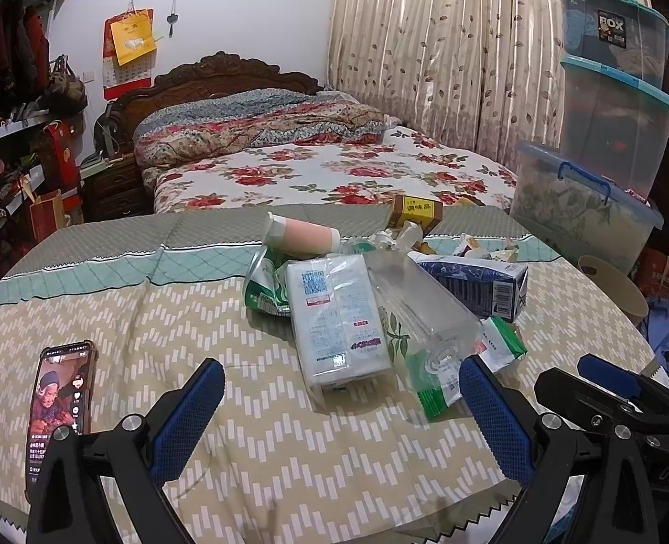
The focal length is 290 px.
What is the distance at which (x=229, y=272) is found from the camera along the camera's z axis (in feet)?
1.11

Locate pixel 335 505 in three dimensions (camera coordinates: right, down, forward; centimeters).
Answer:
(-0.1, 14.6, 14.2)

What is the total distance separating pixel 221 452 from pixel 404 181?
0.93 metres

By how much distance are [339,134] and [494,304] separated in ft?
4.83

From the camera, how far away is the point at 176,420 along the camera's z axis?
6.9 centimetres

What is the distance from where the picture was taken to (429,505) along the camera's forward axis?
13.8cm

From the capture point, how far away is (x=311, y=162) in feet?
3.67

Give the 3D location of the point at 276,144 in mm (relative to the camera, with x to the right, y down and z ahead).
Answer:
(-294, -641, 1355)

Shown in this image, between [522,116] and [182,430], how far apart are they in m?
1.59

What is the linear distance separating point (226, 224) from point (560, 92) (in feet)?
4.68

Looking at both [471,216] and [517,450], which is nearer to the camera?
[517,450]

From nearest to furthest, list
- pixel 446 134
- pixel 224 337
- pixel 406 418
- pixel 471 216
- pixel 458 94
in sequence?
pixel 406 418
pixel 224 337
pixel 471 216
pixel 458 94
pixel 446 134

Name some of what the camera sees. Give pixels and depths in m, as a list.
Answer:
- white wipes pack (335, 319): 0.206 m
- counter (113, 324): 0.239 m

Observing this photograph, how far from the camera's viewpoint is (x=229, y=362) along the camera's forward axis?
229 mm

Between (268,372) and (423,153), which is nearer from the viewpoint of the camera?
(268,372)

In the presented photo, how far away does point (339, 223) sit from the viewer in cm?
48.8

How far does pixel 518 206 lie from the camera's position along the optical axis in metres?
0.70

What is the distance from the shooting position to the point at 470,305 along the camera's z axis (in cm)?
25.0
